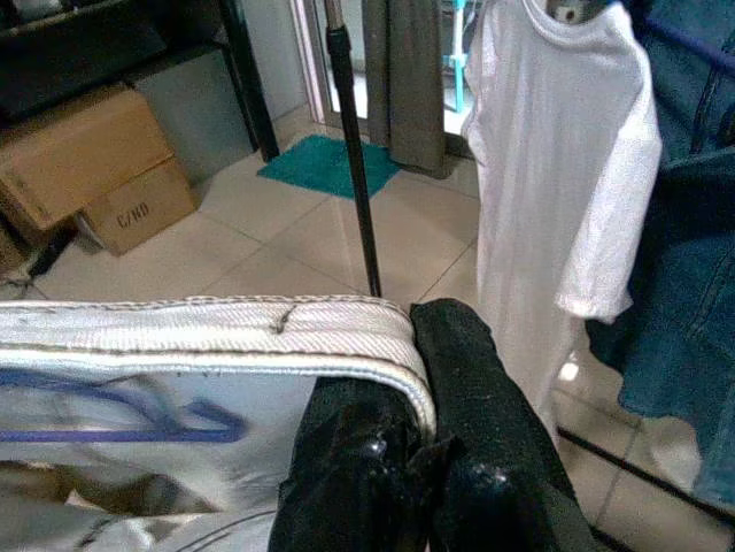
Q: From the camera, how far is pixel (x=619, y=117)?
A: 35.3 cm
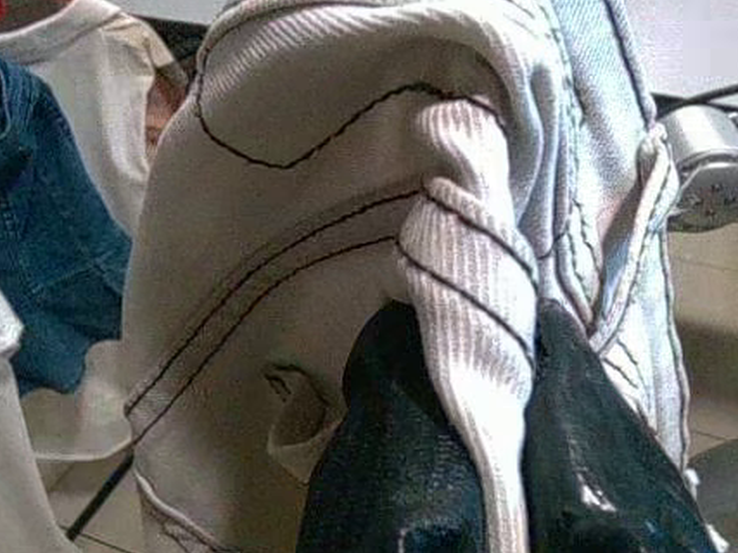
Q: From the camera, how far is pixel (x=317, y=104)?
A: 8.8 cm
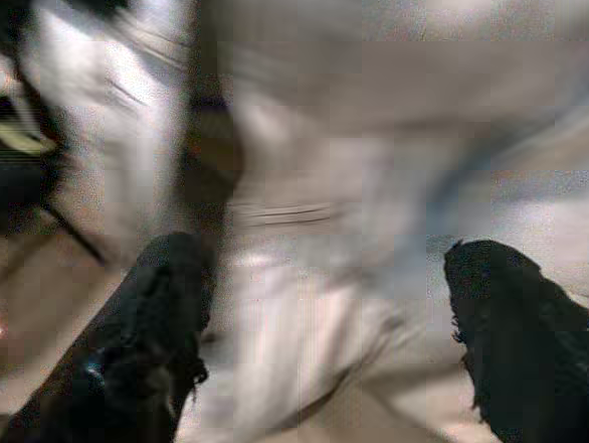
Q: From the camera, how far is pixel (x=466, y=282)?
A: 9.3 cm
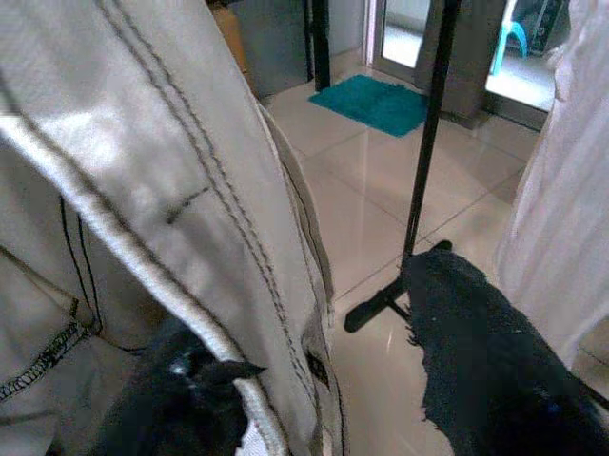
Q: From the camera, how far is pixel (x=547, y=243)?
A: 63.5 cm
